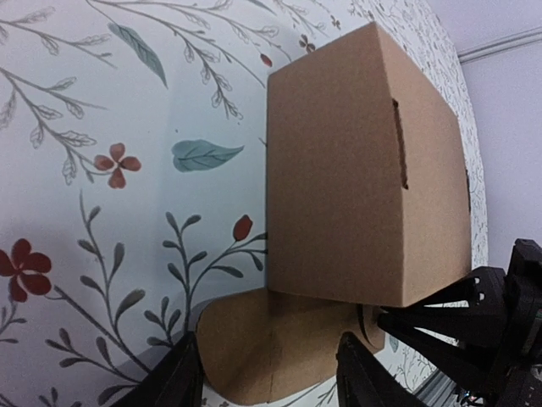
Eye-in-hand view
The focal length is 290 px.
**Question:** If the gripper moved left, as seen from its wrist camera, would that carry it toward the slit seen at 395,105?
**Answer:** no

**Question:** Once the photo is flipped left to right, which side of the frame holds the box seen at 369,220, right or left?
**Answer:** left

